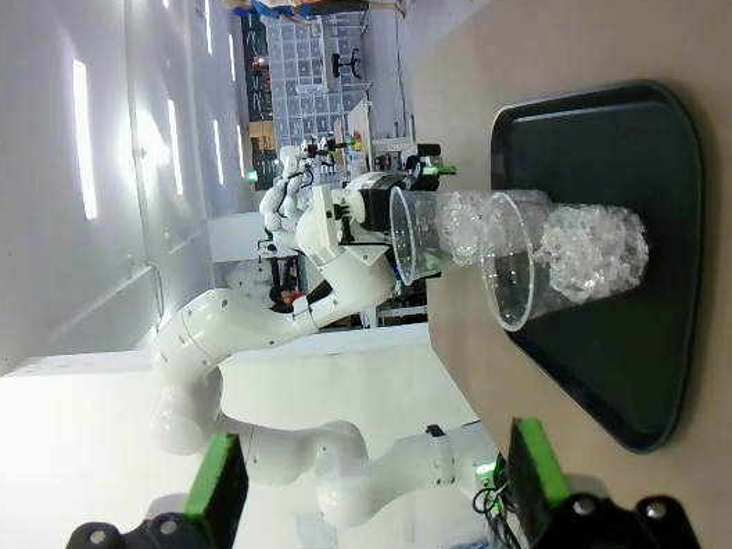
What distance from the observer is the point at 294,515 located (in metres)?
2.072

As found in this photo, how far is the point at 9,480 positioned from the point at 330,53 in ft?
19.642

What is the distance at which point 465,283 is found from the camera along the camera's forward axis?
760 mm

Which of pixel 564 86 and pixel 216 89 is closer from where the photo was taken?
pixel 564 86

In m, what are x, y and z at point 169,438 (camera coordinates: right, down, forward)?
(-0.324, 0.273, 0.751)

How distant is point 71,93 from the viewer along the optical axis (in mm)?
2599

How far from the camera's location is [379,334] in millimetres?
2110

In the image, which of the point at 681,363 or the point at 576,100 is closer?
the point at 681,363

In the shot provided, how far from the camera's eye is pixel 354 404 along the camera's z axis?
199.2 centimetres

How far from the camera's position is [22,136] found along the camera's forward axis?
2079 mm

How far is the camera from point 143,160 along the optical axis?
12.868ft

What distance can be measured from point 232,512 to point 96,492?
237.1cm

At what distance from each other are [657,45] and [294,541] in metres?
2.381

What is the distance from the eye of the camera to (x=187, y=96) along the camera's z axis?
5.238 metres

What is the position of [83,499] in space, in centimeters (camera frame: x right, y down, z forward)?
(-132.7, 106.8, 192.1)

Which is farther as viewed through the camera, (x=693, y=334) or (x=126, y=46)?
(x=126, y=46)

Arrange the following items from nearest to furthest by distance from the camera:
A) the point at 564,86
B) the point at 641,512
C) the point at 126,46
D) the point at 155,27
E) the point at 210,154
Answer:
the point at 641,512
the point at 564,86
the point at 126,46
the point at 155,27
the point at 210,154

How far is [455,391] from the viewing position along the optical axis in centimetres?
204.6

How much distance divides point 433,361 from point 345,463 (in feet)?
3.939

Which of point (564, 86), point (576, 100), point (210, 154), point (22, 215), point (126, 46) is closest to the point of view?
point (576, 100)

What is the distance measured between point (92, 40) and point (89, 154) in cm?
84.7

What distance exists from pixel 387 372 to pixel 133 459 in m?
1.176

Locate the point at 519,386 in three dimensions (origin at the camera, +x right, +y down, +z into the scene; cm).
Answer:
(18.9, 13.6, 58.2)
